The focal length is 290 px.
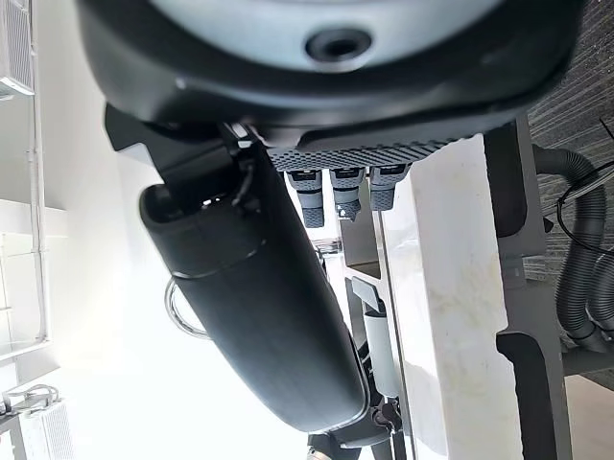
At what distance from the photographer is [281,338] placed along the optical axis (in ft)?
0.21

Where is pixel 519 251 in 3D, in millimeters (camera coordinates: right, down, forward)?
(257, 15, 352)

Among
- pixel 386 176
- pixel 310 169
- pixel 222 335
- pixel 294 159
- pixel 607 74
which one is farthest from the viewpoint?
pixel 607 74

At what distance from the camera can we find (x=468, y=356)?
21.5 cm

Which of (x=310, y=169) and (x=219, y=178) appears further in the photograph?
(x=310, y=169)

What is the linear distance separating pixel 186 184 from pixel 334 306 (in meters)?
0.04

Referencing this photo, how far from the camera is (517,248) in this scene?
1.140ft

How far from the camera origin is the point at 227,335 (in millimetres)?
65

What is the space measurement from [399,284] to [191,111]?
0.839ft

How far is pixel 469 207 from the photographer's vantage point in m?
0.22

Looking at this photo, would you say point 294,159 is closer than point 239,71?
No

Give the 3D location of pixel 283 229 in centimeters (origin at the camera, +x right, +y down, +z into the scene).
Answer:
(-0.5, -0.2, 6.1)

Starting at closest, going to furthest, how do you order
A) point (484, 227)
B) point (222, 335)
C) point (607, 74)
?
point (222, 335), point (484, 227), point (607, 74)

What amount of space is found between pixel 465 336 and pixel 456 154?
0.14m

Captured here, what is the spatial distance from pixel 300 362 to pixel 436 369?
195 millimetres

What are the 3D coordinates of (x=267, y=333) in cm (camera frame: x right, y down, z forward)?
(-0.9, 2.1, 6.5)

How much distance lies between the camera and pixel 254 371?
0.07 meters

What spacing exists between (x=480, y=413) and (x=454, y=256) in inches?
4.68

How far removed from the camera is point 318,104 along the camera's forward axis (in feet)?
0.16

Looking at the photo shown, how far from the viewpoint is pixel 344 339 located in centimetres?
7.5

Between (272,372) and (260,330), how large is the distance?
0.01 m

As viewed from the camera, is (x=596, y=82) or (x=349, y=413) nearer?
(x=349, y=413)

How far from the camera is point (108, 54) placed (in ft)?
0.13
